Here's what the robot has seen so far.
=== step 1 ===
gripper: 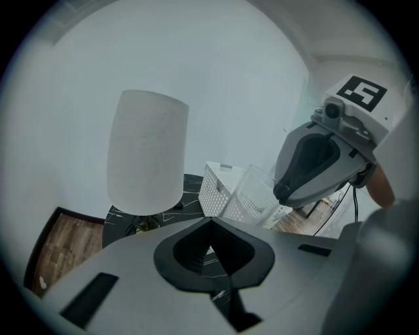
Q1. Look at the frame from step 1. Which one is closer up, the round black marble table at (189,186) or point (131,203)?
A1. Point (131,203)

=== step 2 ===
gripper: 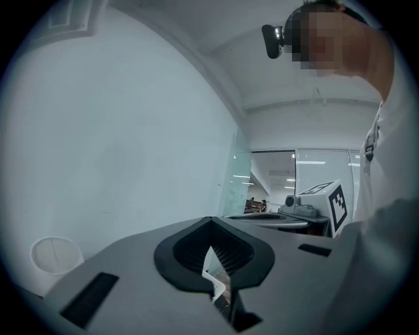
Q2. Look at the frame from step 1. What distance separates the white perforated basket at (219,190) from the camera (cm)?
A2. 33cm

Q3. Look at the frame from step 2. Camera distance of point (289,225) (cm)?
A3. 9cm

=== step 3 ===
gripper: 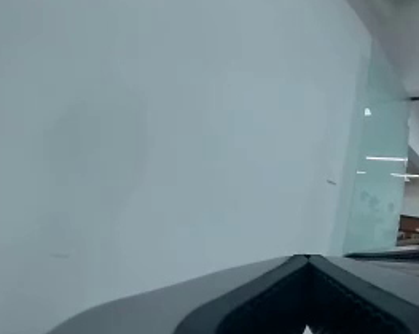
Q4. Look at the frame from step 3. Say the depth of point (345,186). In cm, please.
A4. 114cm

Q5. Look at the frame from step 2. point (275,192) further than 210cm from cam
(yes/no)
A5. Yes

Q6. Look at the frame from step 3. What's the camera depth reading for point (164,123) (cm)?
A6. 71cm

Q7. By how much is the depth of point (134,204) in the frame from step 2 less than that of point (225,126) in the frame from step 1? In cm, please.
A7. 18cm

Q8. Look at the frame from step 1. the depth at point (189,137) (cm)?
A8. 64cm

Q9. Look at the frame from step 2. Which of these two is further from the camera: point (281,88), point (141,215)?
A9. Point (281,88)

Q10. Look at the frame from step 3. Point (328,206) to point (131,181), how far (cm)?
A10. 91cm

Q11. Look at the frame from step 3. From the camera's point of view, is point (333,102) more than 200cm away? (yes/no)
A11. No

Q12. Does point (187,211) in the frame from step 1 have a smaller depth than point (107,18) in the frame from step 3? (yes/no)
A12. Yes

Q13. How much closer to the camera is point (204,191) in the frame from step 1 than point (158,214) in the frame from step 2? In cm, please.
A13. 18cm

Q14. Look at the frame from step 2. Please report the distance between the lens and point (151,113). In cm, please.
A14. 57cm

